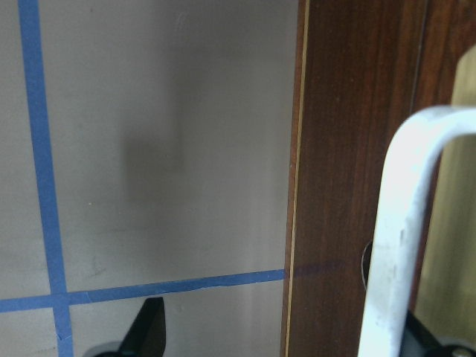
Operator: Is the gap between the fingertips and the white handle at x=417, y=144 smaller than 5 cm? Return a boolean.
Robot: false
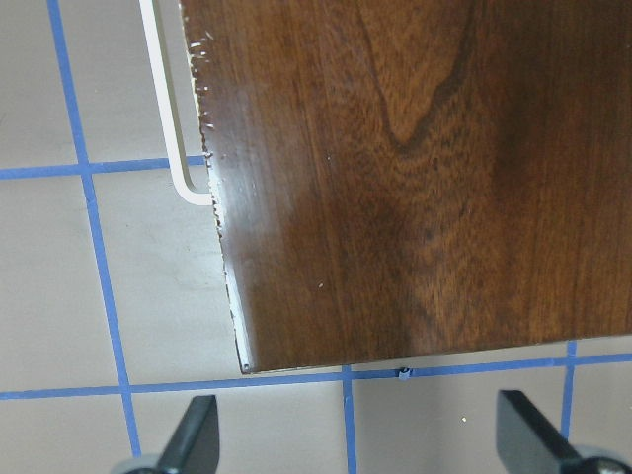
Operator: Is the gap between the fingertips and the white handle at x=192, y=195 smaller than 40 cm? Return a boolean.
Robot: true
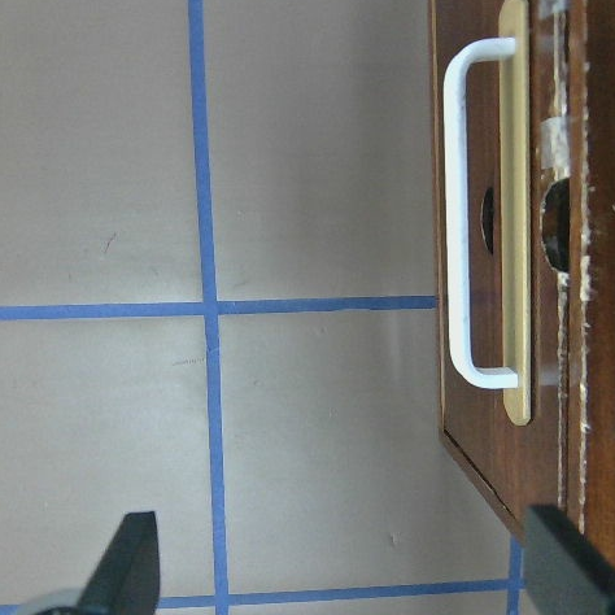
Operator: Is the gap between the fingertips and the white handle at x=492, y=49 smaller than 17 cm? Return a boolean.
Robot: false
